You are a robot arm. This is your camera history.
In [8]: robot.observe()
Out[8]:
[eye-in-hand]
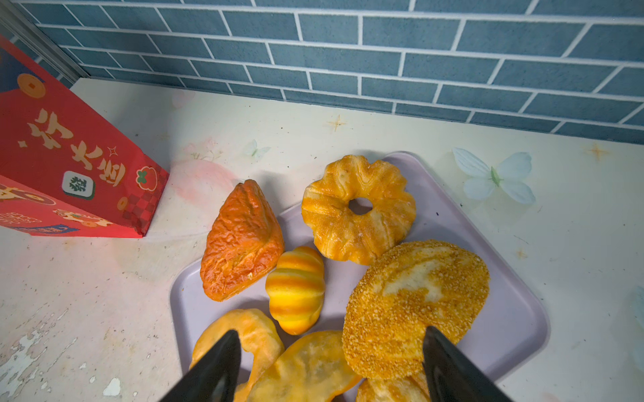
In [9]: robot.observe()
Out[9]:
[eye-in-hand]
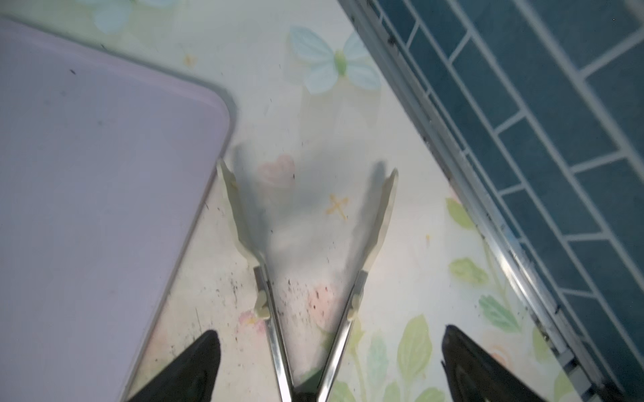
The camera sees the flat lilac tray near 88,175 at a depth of 0.204 m.
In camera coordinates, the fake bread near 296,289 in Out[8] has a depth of 0.243 m.
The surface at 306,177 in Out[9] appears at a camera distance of 0.228 m.
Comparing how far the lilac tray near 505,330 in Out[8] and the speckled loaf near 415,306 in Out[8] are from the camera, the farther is the lilac tray.
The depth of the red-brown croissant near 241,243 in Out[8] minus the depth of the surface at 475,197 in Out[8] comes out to -0.048 m.
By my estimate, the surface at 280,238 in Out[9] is 0.214 m from the camera.
